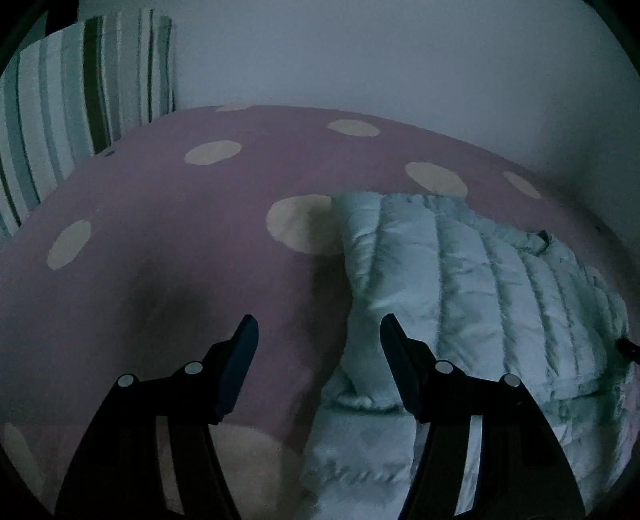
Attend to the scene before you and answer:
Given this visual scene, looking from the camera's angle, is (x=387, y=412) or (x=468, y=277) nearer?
(x=387, y=412)

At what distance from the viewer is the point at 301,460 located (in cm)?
10.8

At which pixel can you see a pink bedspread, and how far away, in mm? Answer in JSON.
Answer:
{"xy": [160, 240], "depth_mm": 218}

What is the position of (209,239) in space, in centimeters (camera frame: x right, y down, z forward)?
(-10.7, -2.1, 22.1)

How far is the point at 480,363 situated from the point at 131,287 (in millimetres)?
286

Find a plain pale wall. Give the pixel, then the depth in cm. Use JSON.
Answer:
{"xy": [400, 60], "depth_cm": 40.7}

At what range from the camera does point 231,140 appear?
1.294 feet

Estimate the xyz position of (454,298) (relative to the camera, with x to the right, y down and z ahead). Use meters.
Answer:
(0.098, 0.027, 0.158)

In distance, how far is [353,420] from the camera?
11.2 cm

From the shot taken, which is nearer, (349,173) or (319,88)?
(349,173)

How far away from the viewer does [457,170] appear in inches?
14.19

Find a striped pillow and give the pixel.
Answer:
(60, 120)

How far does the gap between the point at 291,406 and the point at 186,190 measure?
0.938 feet

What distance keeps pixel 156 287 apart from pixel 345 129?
1.420 ft

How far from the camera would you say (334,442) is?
103 millimetres

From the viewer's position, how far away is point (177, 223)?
0.774ft

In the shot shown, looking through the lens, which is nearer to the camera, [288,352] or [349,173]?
[288,352]

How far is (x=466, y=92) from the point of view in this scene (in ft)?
1.323

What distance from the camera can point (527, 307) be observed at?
149 mm

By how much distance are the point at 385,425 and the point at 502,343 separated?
0.104m
